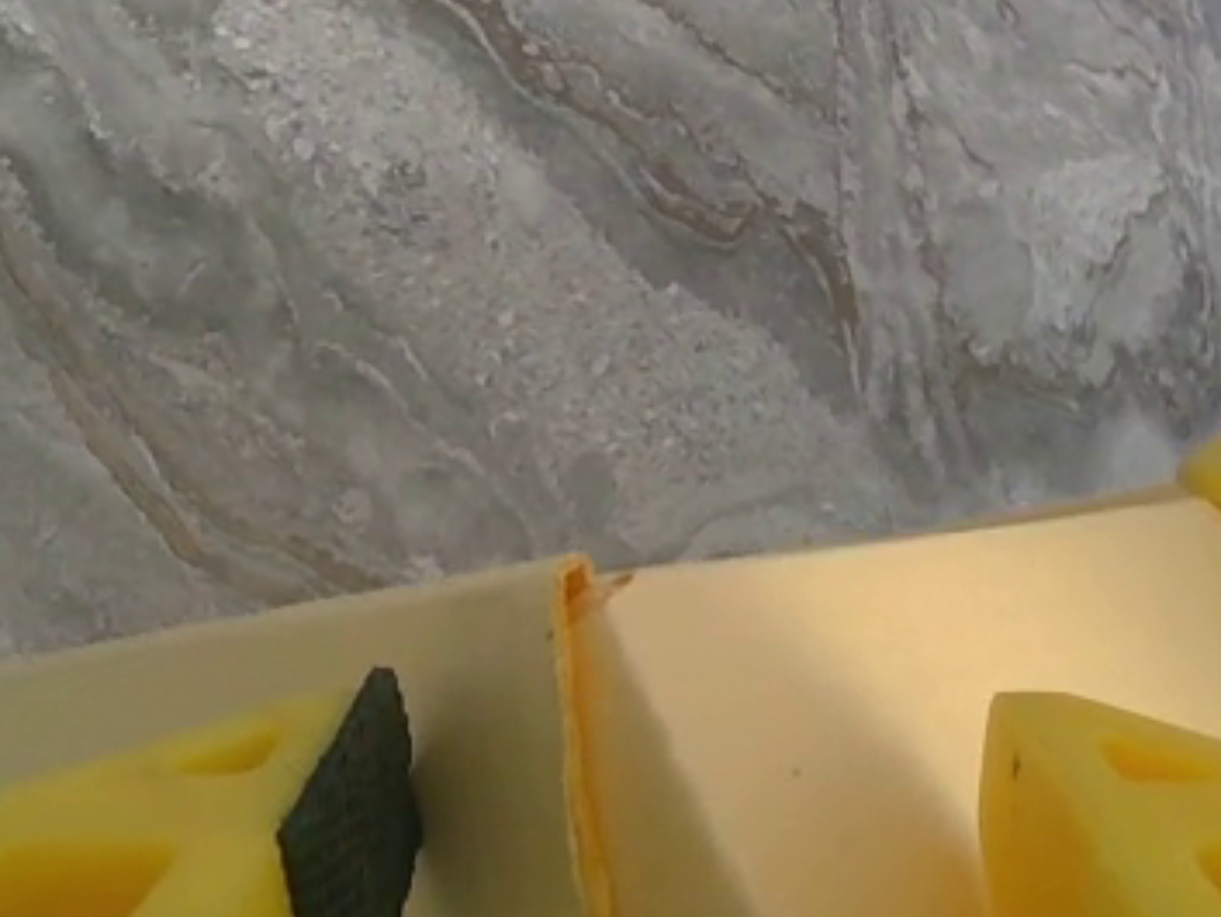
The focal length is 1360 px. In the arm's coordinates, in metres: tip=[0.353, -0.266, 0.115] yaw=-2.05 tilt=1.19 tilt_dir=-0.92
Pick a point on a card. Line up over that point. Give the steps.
Card: pixel (925, 711)
Going straight down, the gripper lands at: (682, 769)
Offset right in the image: about 0.020 m
Offset up in the image: about 0.006 m
Image right, in the arm's axes = (cos(yaw), sin(yaw)) = (cos(-2.05), sin(-2.05)) = (-0.461, -0.887)
Image up, in the arm's axes = (-sin(yaw), cos(yaw)) = (0.887, -0.461)
Move = offset right * image right + offset up * image up = 0.020 * (-0.461, -0.887) + 0.006 * (0.887, -0.461) = (-0.004, -0.021) m
Goal = tip + move = (0.353, -0.266) + (-0.004, -0.021) = (0.349, -0.287) m
Distance to move = sqrt((-0.004)^2 + (-0.021)^2) = 0.021 m
Lined up to begin with (within 0.02 m)? 0.021 >= 0.02, so no
